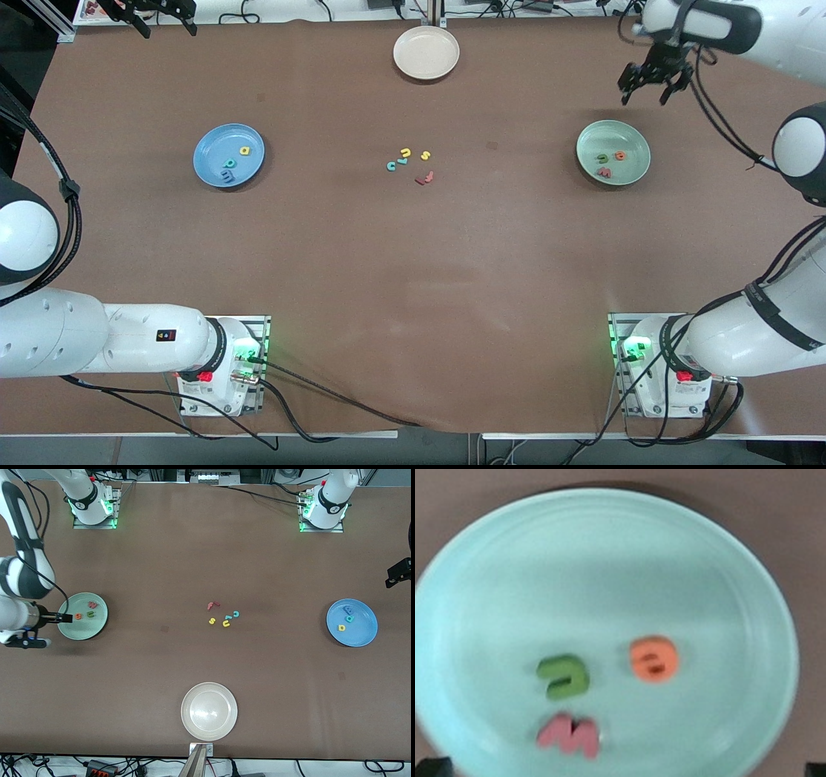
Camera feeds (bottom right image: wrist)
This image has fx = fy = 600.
<question>If I'm looking through this camera, how far away is point column 659, row 650?
1. 623 millimetres
2. 315 millimetres
3. 1229 millimetres</question>
<answer>2. 315 millimetres</answer>
<question>Point column 659, row 650 and point column 664, row 686: distance?
1. 26 millimetres
2. 44 millimetres</question>
<answer>1. 26 millimetres</answer>
<question>Using depth, how far is point column 535, row 678 from the green plate seen at column 486, row 570?
1. 105 millimetres
2. 68 millimetres</question>
<answer>2. 68 millimetres</answer>
